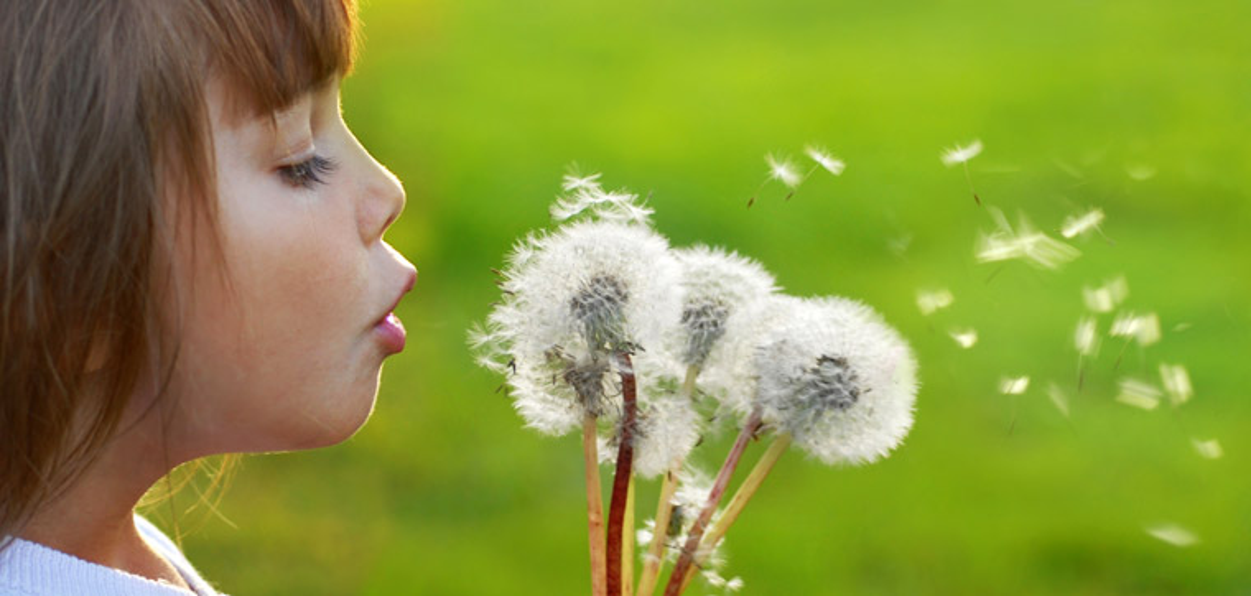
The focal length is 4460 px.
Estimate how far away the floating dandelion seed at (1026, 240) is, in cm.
127.3
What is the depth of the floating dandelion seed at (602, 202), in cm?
126.2
